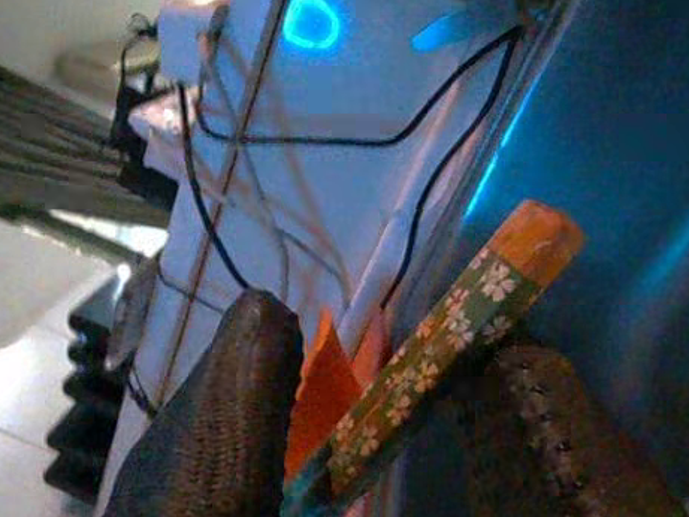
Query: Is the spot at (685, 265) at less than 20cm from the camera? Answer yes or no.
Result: No.
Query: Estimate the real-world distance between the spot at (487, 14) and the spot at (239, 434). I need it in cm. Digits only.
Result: 40.5
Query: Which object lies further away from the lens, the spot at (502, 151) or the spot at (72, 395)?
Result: spot at (72, 395)
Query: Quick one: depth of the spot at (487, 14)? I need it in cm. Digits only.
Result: 40.9
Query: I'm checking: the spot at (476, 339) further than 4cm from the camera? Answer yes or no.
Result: Yes.
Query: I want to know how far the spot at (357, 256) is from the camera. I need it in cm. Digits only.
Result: 57.8
